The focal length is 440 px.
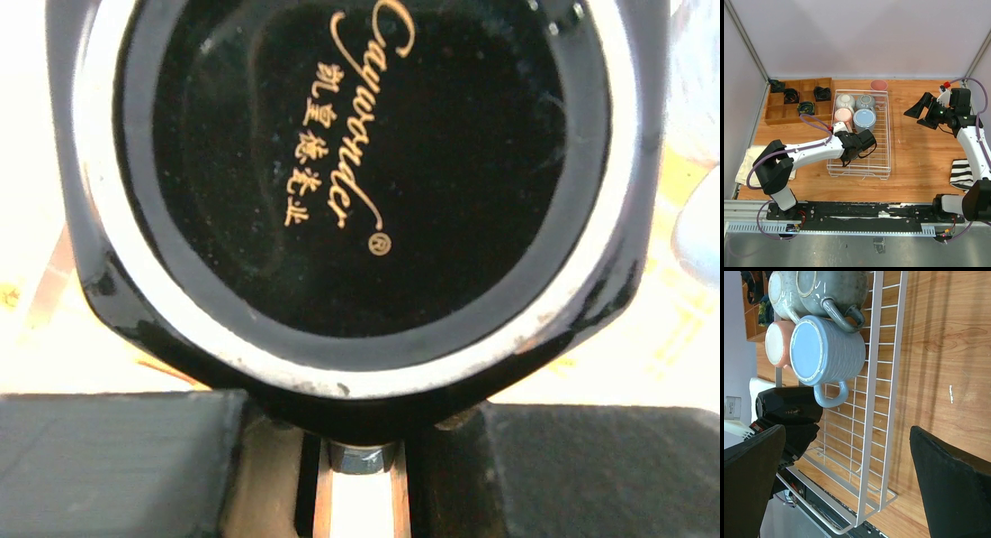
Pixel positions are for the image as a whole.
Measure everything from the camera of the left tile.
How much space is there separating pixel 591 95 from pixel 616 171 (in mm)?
13

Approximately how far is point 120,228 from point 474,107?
62 mm

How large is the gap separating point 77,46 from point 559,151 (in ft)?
0.26

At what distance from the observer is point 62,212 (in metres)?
0.19

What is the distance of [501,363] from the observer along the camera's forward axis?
7.1cm

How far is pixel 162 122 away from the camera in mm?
73

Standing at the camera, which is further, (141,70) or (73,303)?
(73,303)

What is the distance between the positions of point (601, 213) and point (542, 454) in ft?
0.17

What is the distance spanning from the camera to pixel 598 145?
0.07m

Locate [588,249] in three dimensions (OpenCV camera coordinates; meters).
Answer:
(0.036, -0.004, 0.071)

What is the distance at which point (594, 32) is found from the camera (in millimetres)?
68

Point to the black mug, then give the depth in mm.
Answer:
(348, 169), 76 mm

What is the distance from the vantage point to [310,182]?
0.251ft

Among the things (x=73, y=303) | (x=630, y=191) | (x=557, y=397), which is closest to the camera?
(x=630, y=191)

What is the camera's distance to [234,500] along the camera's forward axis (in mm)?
30

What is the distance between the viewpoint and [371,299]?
7.5cm

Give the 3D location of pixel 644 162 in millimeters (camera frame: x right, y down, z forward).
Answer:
(44, -17, 69)

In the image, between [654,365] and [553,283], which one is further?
[654,365]
